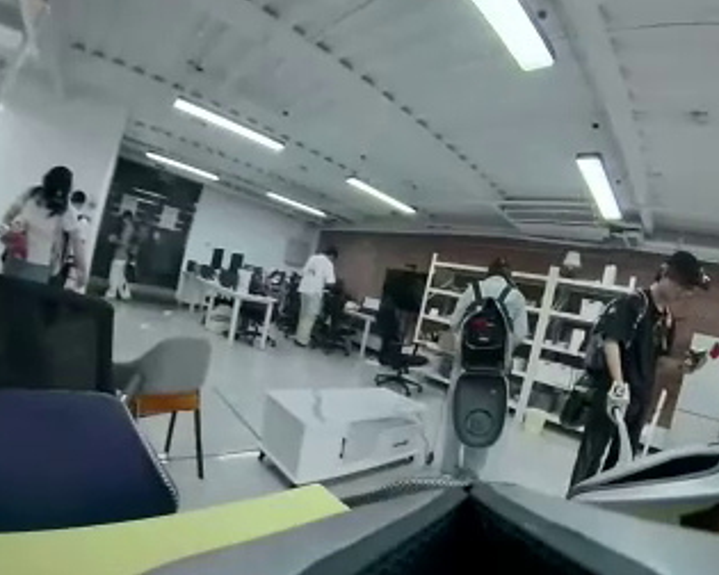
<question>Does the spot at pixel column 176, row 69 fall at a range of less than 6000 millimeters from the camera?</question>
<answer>Yes.</answer>
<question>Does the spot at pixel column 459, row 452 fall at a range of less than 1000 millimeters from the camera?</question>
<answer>No.</answer>
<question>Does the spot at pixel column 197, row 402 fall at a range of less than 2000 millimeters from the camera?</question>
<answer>Yes.</answer>
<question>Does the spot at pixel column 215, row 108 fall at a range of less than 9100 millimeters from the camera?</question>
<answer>Yes.</answer>
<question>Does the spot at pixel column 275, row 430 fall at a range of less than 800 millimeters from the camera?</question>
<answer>No.</answer>
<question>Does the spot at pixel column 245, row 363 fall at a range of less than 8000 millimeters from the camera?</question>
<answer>Yes.</answer>
